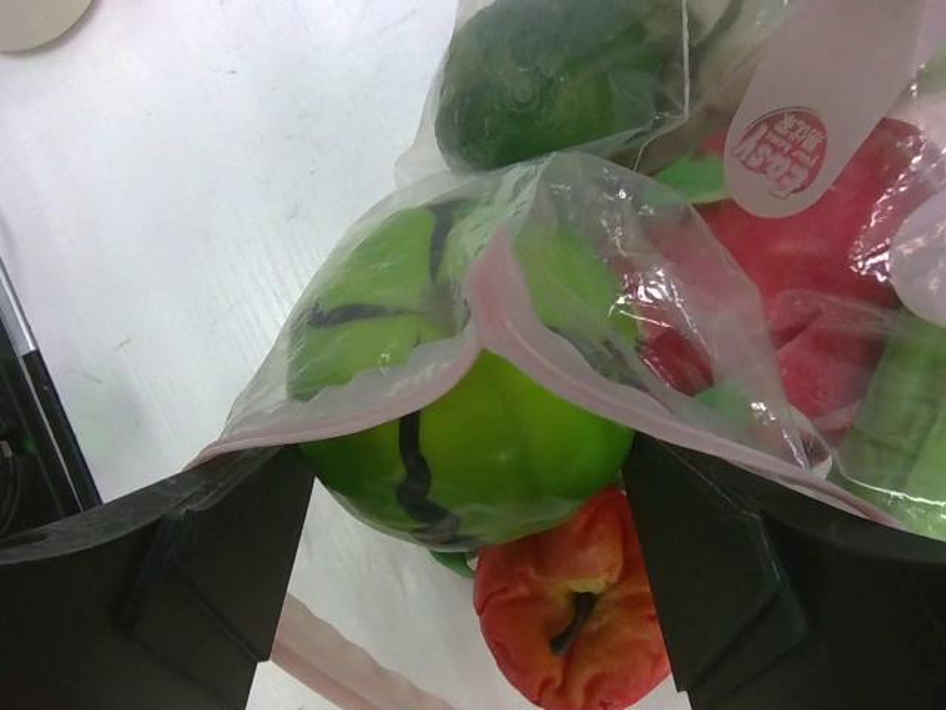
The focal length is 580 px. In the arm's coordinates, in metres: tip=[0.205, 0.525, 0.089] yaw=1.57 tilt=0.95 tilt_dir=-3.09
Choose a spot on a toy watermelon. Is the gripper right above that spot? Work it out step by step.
Toy watermelon: pixel (481, 444)
Going straight down, the gripper lands at: (458, 426)
Error right in the image ≈ 0.008 m
Error up in the image ≈ -0.001 m
Image right, in the arm's axes = (cos(yaw), sin(yaw)) = (cos(1.57), sin(1.57)) = (0.001, 1.000)
Image up, in the arm's axes = (-sin(yaw), cos(yaw)) = (-1.000, 0.001)
Move = error right × image right + error up × image up = 0.008 × (0.001, 1.000) + (-0.001) × (-1.000, 0.001) = (0.001, 0.008) m
Goal = tip + move = (0.205, 0.525) + (0.001, 0.008) = (0.206, 0.533) m
Length of the move = √(0.001² + 0.008²) = 0.008 m
Lined up (within 0.02 m)? 0.008 < 0.02, so yes
